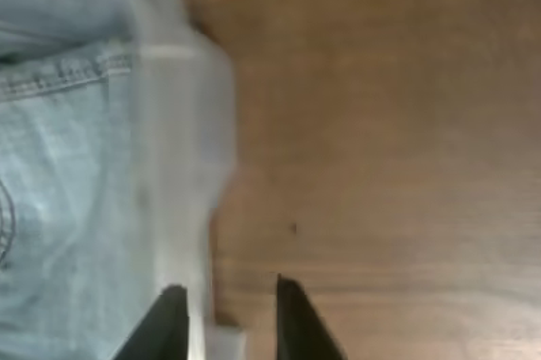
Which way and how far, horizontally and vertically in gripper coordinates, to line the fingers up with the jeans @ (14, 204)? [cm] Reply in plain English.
It's 11.5 centimetres to the left and 6.4 centimetres down in the gripper's frame.

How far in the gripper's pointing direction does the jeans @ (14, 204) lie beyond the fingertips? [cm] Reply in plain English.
The jeans @ (14, 204) are 14.3 centimetres ahead.

